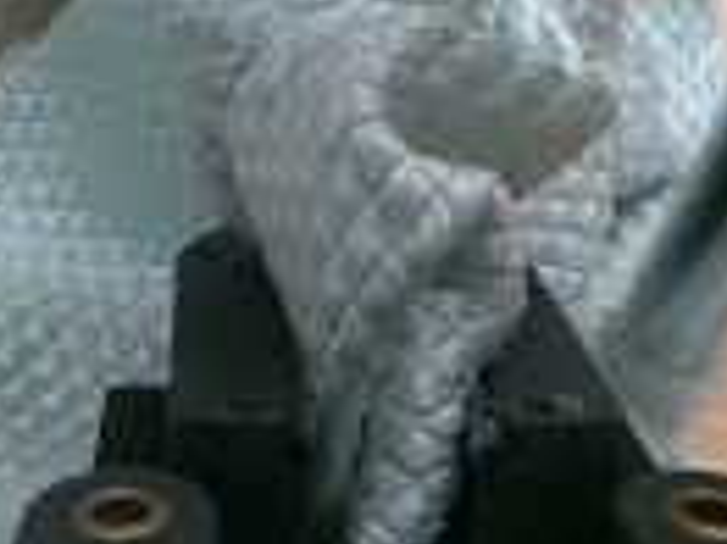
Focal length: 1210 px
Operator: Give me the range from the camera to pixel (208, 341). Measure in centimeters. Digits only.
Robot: 8.4
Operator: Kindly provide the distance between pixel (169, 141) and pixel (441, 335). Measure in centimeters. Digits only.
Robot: 4.1
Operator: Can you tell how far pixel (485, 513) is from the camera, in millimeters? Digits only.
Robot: 78
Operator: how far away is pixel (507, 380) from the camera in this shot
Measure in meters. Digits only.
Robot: 0.081
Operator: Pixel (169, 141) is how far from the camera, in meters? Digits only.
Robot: 0.113
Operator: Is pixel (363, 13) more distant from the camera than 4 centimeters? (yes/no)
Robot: yes
